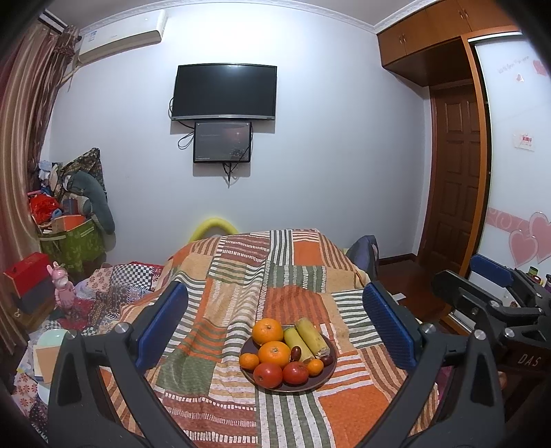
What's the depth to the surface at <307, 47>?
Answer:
1.295 meters
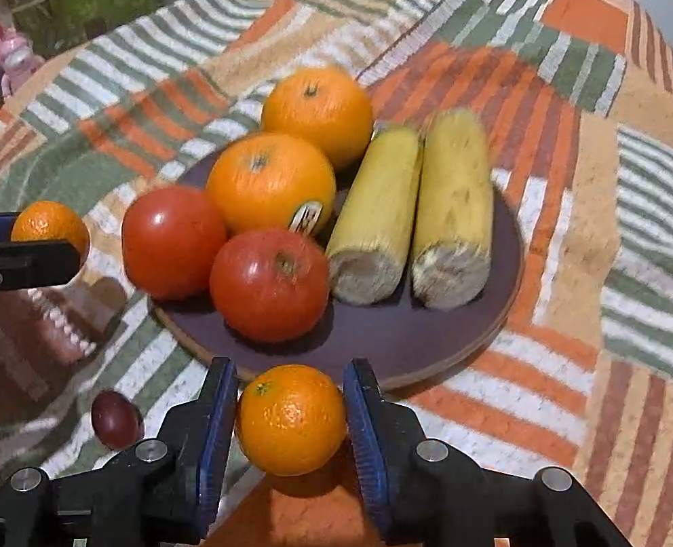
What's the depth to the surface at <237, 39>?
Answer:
0.389 meters
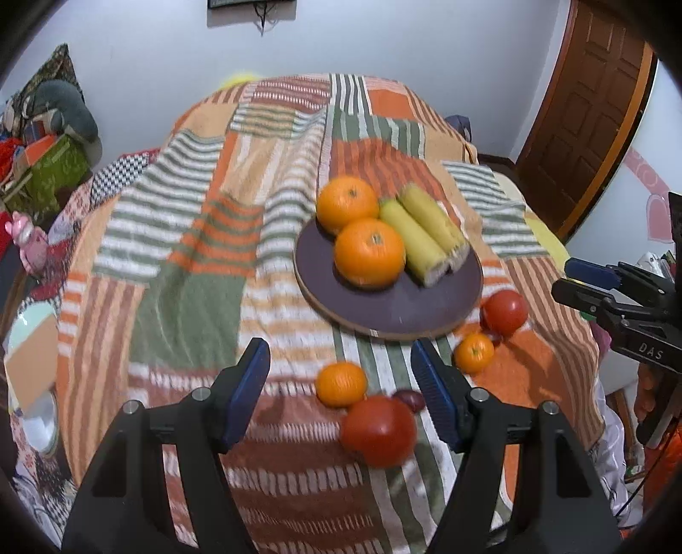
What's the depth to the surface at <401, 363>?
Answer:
0.200 meters
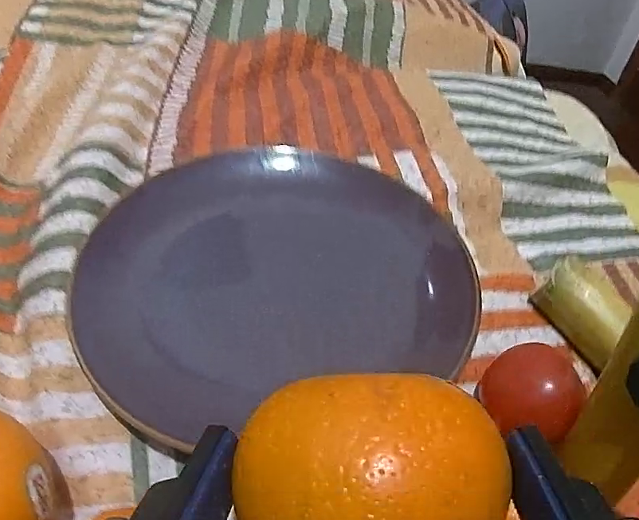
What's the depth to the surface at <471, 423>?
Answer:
0.093 meters
